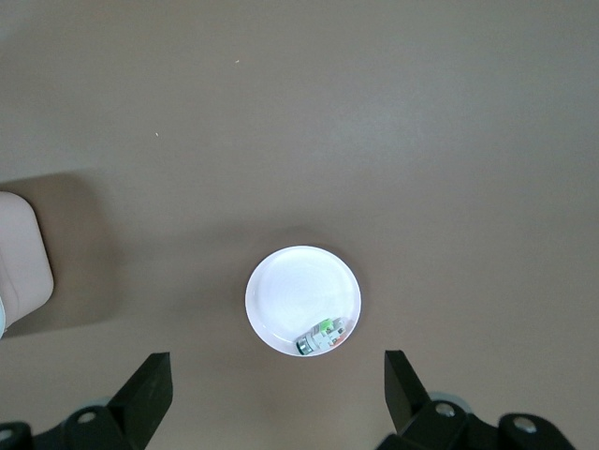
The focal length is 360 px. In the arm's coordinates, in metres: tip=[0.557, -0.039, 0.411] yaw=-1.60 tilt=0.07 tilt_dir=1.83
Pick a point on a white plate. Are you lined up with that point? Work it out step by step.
White plate: at (302, 286)
Spot straight below the gripper: (311, 228)
Error right in the image: about -0.014 m
Error up in the image: about -0.094 m
Image right, in the arm's axes = (cos(yaw), sin(yaw)) = (cos(-1.60), sin(-1.60)) = (-0.029, -1.000)
Image up, in the arm's axes = (-sin(yaw), cos(yaw)) = (1.000, -0.029)
Move = error right * image right + error up * image up = -0.014 * (-0.029, -1.000) + (-0.094) * (1.000, -0.029) = (-0.094, 0.017) m
Goal = tip + move = (0.557, -0.039) + (-0.094, 0.017) = (0.463, -0.022) m
Length of the move = sqrt((-0.094)^2 + 0.017^2) = 0.096 m
Lined up (within 0.02 m)? 0.096 >= 0.02, so no
